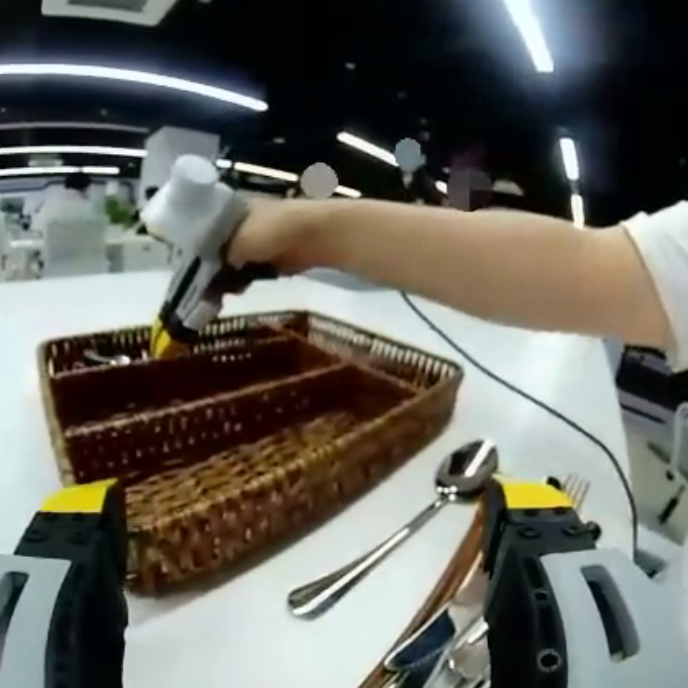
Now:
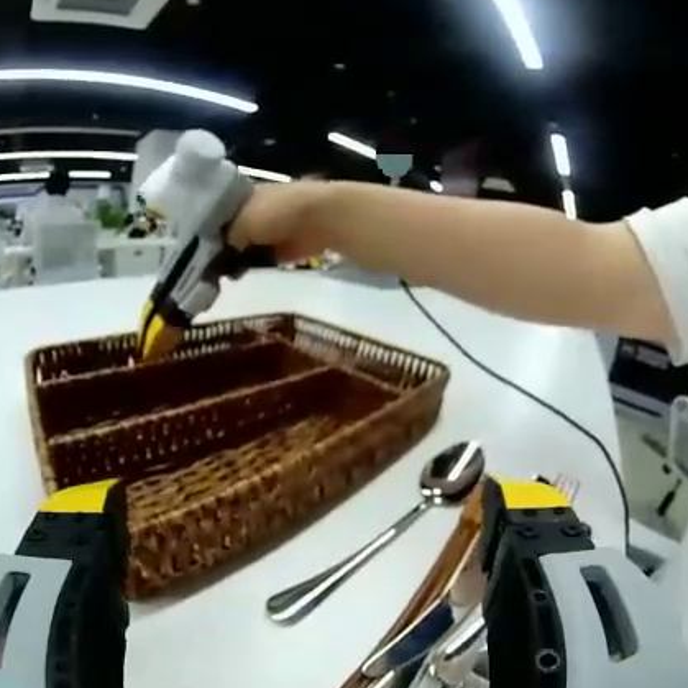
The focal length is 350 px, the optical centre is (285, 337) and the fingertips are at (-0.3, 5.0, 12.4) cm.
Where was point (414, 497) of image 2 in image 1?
[430, 494]
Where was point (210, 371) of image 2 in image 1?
[226, 366]
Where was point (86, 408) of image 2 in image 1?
[101, 400]
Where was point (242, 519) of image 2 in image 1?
[263, 513]
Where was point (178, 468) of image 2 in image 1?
[194, 462]
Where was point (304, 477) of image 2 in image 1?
[326, 471]
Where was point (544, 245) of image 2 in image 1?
[540, 254]
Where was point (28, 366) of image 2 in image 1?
[41, 358]
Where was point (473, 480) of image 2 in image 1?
[487, 478]
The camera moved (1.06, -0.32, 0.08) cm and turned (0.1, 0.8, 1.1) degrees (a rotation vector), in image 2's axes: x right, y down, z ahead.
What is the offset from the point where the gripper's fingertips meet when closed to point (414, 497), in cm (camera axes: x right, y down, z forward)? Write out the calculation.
Same point in image 1: (430, 494)
Lens distortion: too large to triangulate
Estimated depth ≈ 21.3 cm
Right of the camera ≈ 9.0 cm
Down from the camera ≈ 11.0 cm
Offset = (right, down, depth) - fingertips = (9.0, 11.0, 21.3) - (-0.3, 5.0, 12.4) = (9.3, 6.0, 8.9) cm
Between the fingers? no
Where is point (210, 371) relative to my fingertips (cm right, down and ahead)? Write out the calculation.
Same point in image 1: (226, 366)
Lens distortion: small
Without the rotation = (226, 366) rotated by (-0.1, -0.8, -1.1) degrees = (222, 368)
Disparity in x = 222 - 210 = 12 px
Pixels from centre = 222 - 285 = -63 px
Depth = (focal length × move right - pixels from centre × move ahead) / disparity = (350 × 1.06 - (-63) × 0.08) / 12 = (371 - (-5.04)) / 12 = 376.04 / 12 = 31.3 cm
Right of the camera = (x - centre x) × depth / focal length = (210 - 285) × 31.3 / 350 = -6.7 cm
Down from the camera = (y - centre y) × depth / focal length = (371 - 337) × 31.3 / 350 = 3.0 cm
Offset = (right, down, depth) - fingertips = (-6.7, 3.0, 31.3) - (-0.3, 5.0, 12.4) = (-6.4, -2.0, 18.9) cm
Between the fingers? no
